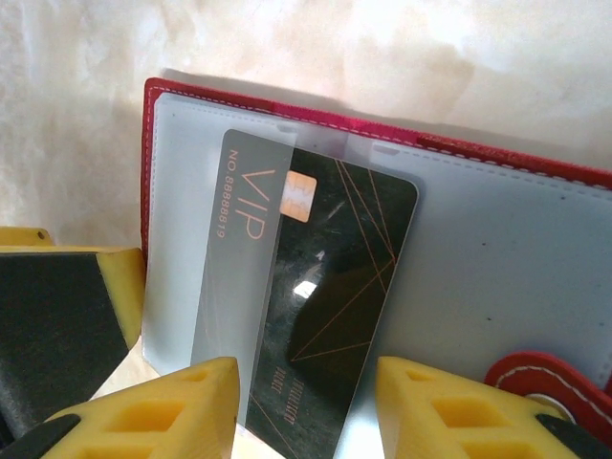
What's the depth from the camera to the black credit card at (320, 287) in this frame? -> 94 millimeters
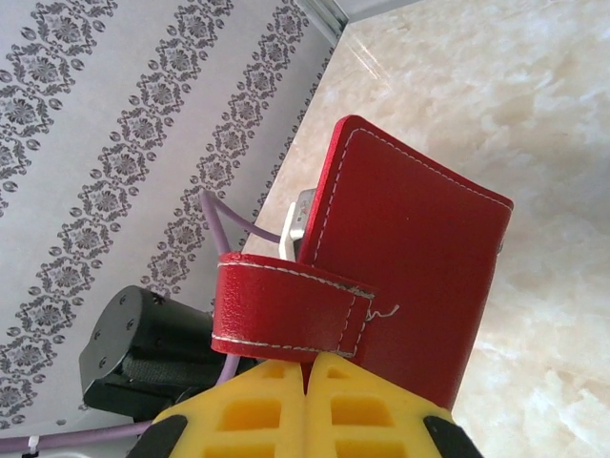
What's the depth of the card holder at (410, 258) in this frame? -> 112 millimeters
